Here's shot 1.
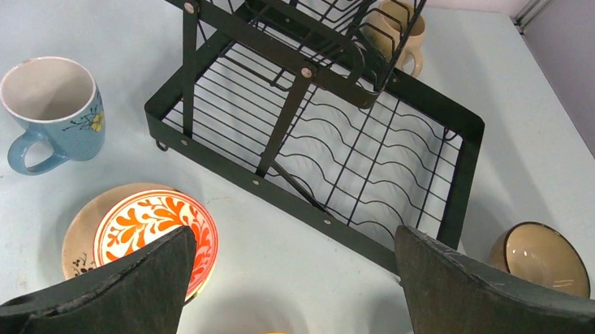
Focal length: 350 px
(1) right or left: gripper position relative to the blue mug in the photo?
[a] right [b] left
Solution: [a]
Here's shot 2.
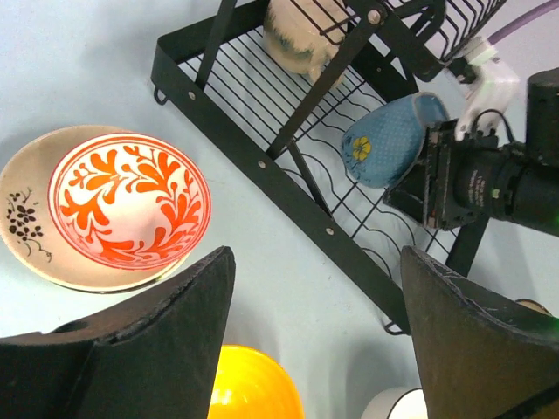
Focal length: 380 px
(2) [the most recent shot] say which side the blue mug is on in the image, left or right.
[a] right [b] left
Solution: [a]
